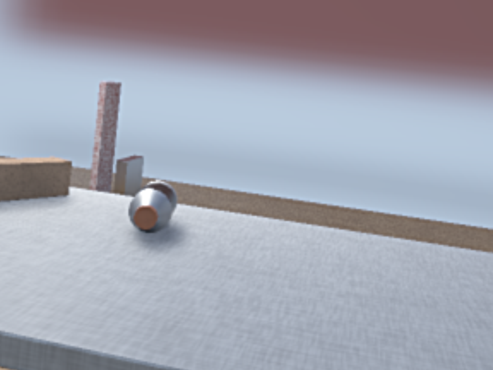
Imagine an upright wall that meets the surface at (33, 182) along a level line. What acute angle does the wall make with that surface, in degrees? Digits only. 0
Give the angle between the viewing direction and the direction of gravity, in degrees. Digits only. 81
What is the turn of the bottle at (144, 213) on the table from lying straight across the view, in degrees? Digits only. 90
